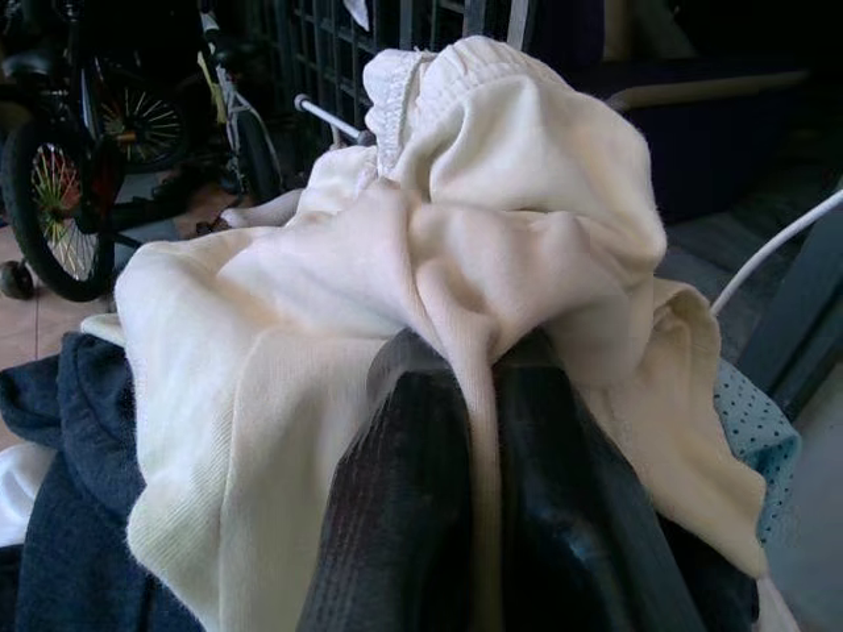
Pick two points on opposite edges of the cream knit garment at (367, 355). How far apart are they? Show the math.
True span ≈ 13.8 cm
Endpoints: (138, 404), (691, 288)
Apparent span = √((691 − 138)² + (404 − 288)²) = 565 px
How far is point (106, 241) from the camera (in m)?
1.30
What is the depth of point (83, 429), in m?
0.14
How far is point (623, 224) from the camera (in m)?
0.12
